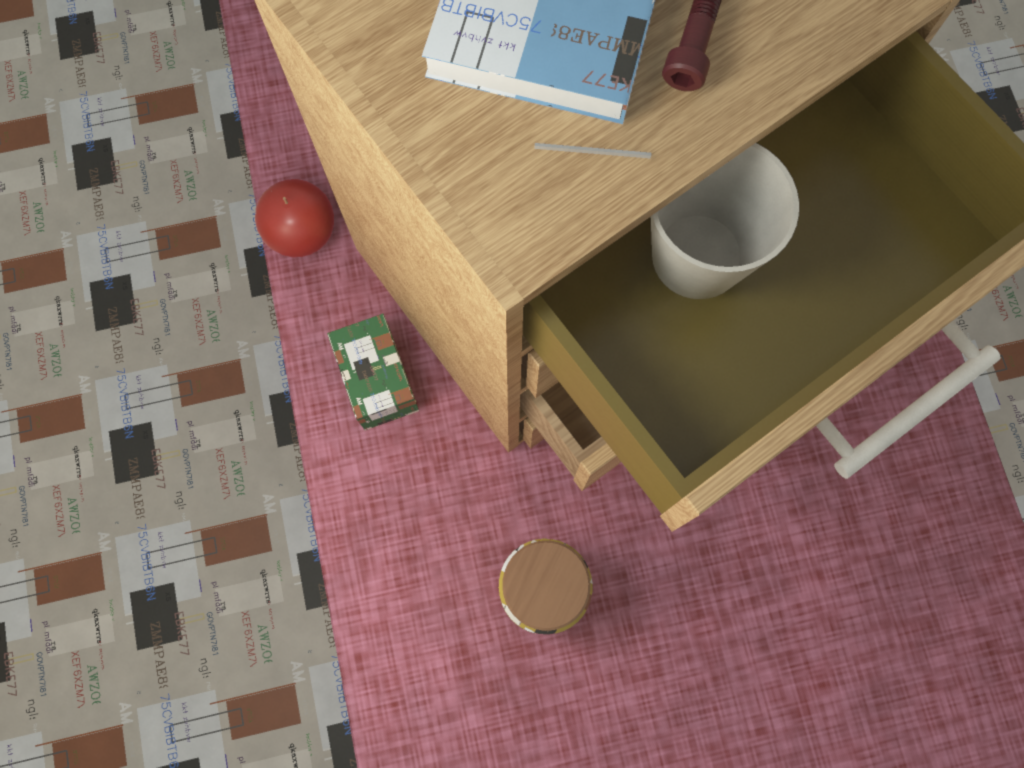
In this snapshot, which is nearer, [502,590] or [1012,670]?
[502,590]

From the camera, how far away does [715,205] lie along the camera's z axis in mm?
618

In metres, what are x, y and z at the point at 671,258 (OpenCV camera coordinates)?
(0.094, -0.074, 0.559)

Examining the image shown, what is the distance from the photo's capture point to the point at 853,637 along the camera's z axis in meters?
0.882

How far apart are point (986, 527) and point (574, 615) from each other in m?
0.424

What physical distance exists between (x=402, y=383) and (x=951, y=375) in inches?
19.15

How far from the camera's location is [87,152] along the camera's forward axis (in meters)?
1.814

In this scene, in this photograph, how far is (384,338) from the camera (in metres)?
0.898

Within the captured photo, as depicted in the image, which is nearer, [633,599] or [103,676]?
[633,599]

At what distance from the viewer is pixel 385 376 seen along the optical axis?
0.888 meters

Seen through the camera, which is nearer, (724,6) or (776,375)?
(724,6)

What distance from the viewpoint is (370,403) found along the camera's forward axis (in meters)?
0.882

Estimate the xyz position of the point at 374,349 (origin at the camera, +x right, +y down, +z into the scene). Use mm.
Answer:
(-129, -32, 895)

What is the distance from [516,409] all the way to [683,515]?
257mm

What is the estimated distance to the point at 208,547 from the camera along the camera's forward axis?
1.628 metres

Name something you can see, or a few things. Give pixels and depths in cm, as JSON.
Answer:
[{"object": "box", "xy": [372, 372], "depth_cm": 88.9}]

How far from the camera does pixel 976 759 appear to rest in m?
0.855

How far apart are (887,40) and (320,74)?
332mm
